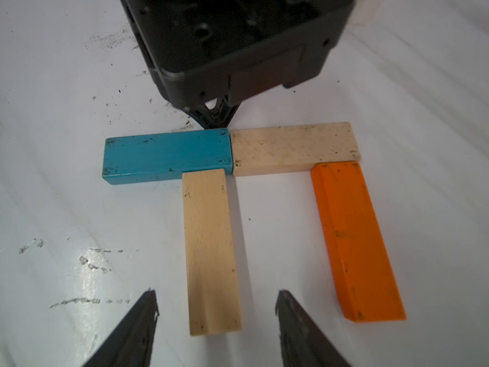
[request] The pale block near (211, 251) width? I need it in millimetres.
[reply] Around 29 mm, I'd say.
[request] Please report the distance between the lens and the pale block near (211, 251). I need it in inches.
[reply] Depth: 5.0 in.
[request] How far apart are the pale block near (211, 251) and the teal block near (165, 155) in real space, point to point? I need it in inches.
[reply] About 2.7 in apart.
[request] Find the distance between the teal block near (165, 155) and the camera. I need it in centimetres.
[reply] 14.8 cm, roughly.
